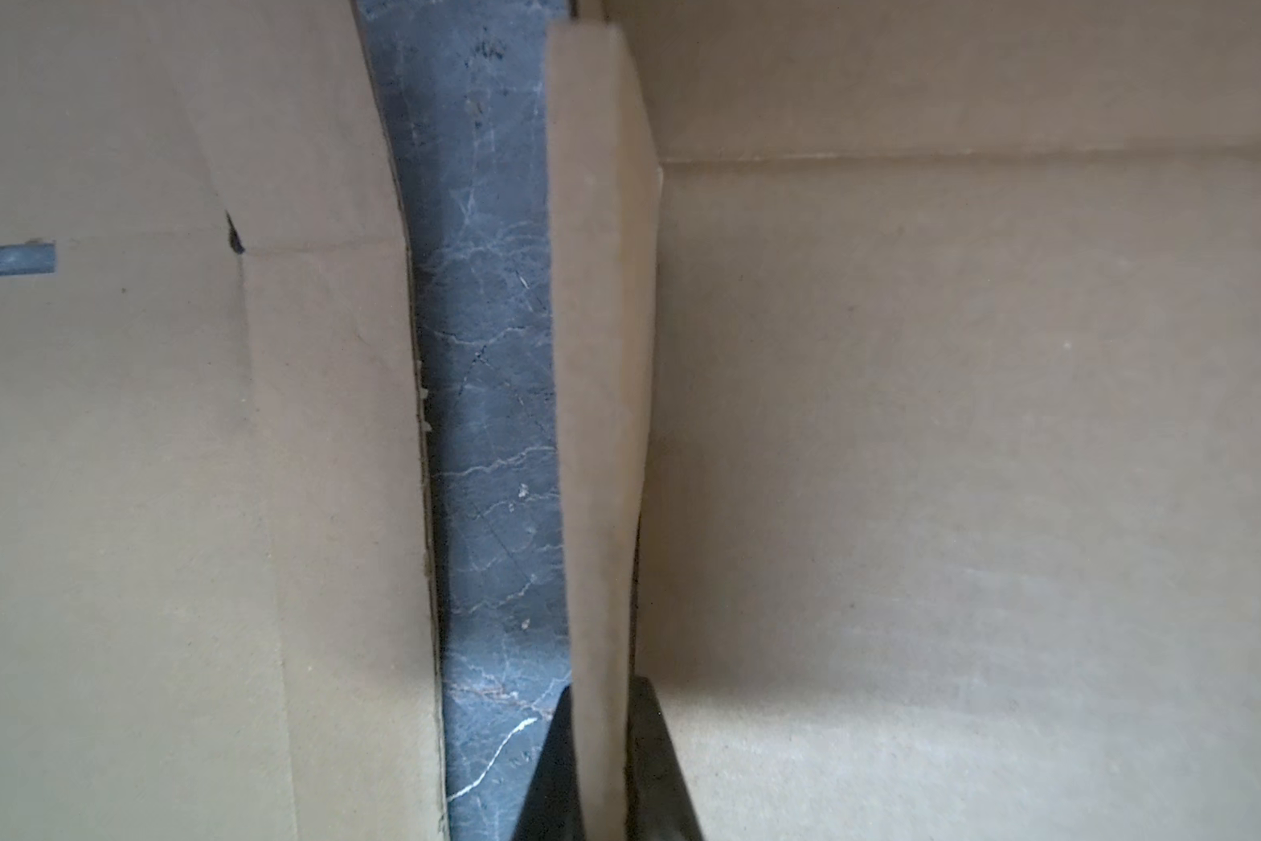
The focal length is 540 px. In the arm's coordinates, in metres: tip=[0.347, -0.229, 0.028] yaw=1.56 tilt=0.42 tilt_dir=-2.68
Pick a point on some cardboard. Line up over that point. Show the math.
Cardboard: at (140, 685)
Spot straight below the gripper: (620, 666)
Gap right in the image ≈ -0.126 m
Gap up in the image ≈ -0.018 m
Image right, in the arm's axes = (cos(yaw), sin(yaw)) = (cos(1.56), sin(1.56)) = (0.011, 1.000)
Image up, in the arm's axes = (-sin(yaw), cos(yaw)) = (-1.000, 0.011)
Move = gap right × image right + gap up × image up = -0.126 × (0.011, 1.000) + (-0.018) × (-1.000, 0.011) = (0.017, -0.126) m
Goal = tip + move = (0.347, -0.229) + (0.017, -0.126) = (0.364, -0.355) m
Length of the move = √(0.017² + (-0.126)²) = 0.127 m
Lined up already (within 0.02 m)? 0.127 ≥ 0.02, so no
